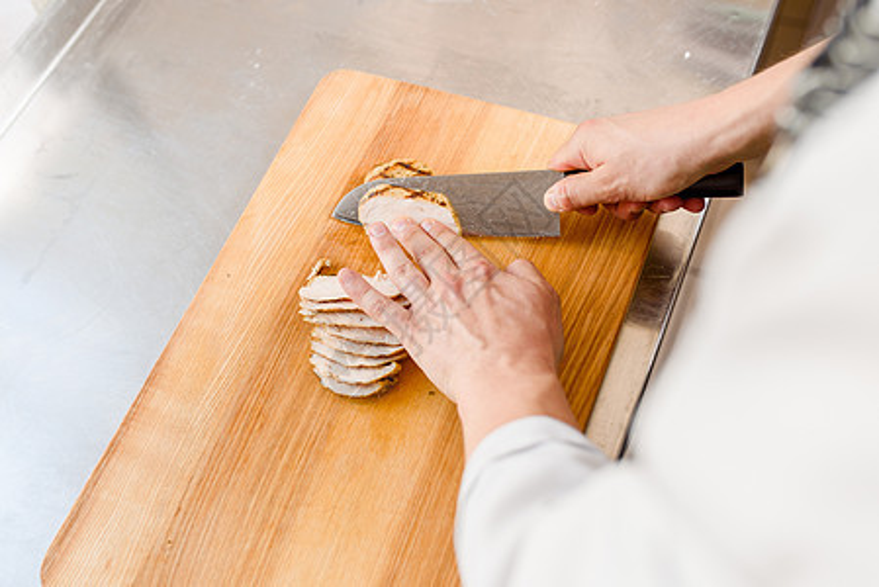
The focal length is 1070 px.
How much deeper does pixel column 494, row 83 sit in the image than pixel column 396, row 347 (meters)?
0.225
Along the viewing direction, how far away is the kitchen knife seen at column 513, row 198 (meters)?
0.797
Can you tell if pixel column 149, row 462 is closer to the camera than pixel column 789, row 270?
no
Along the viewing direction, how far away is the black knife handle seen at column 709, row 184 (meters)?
0.753
